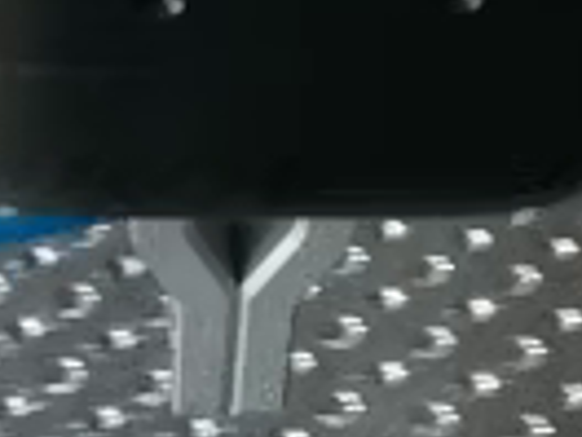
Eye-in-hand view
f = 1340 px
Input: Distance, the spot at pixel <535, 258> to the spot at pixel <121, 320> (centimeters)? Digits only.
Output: 9.9
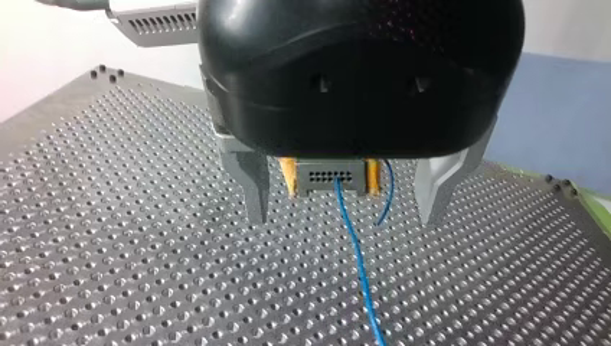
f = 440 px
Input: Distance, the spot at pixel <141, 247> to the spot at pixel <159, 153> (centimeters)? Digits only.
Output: 17.5
